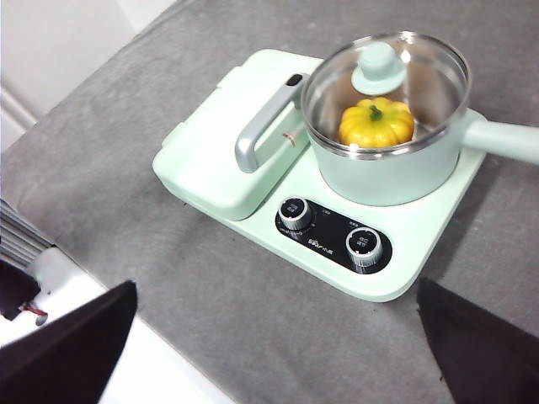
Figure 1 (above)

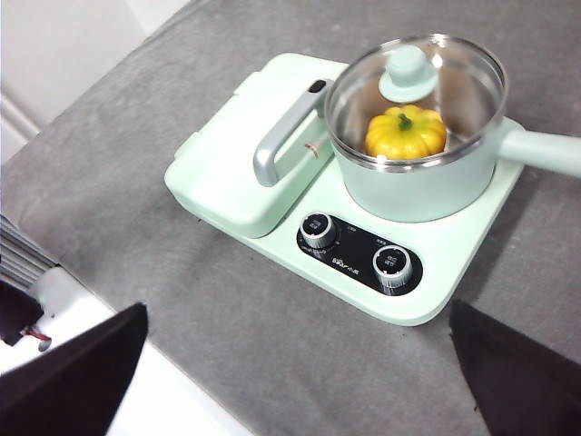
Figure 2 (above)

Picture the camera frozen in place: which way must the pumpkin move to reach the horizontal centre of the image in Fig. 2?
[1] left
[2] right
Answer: [1] left
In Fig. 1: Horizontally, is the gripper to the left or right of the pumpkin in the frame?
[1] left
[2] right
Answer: [1] left
